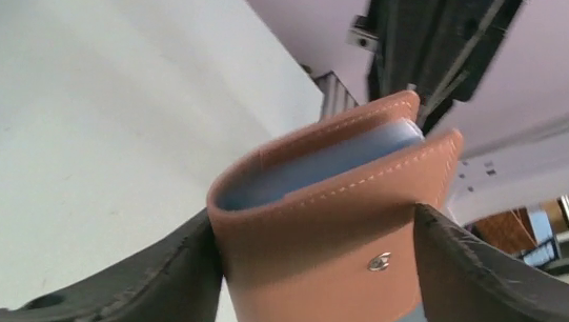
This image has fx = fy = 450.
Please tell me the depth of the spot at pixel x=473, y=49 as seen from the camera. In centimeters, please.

21.8 cm or so.

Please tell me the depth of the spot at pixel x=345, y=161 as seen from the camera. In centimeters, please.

12.9 cm or so.

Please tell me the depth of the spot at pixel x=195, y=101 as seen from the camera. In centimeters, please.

47.1 cm or so.

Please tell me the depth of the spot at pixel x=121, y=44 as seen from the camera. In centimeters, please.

41.8 cm or so.

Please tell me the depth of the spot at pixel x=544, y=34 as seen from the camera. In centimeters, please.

65.3 cm or so.

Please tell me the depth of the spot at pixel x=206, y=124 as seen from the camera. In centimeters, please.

47.2 cm or so.

